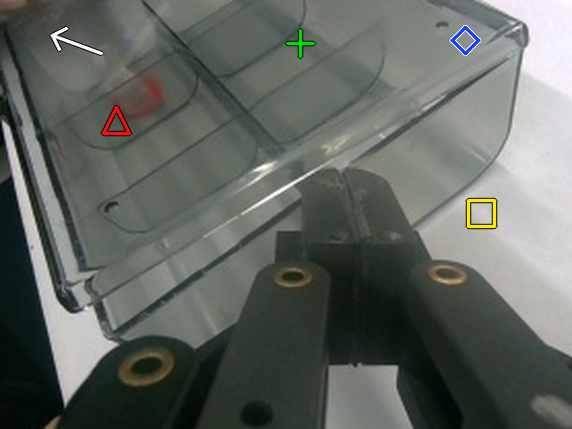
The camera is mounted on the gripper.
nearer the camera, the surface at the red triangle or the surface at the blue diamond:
the surface at the blue diamond
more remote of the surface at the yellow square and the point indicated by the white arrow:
the point indicated by the white arrow
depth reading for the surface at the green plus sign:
21 centimetres
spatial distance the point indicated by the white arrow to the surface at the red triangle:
5 centimetres
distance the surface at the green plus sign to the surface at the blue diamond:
10 centimetres
